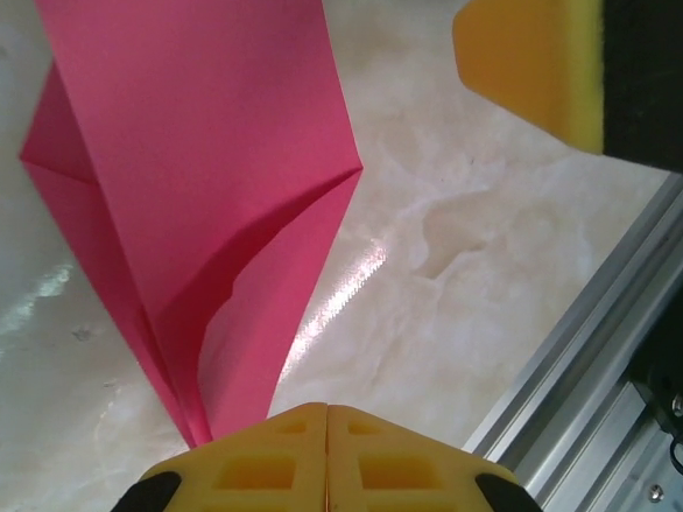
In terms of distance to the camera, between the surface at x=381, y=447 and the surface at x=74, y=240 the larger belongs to the surface at x=74, y=240.
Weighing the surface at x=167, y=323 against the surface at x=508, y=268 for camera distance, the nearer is the surface at x=167, y=323.
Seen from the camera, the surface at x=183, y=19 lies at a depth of 135 mm.
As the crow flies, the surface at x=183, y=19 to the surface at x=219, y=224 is 62 mm.
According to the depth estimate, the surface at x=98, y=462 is 137 mm from the camera.
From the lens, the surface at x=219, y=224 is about 146 mm away.
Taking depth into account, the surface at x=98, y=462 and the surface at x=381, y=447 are 109 mm apart.
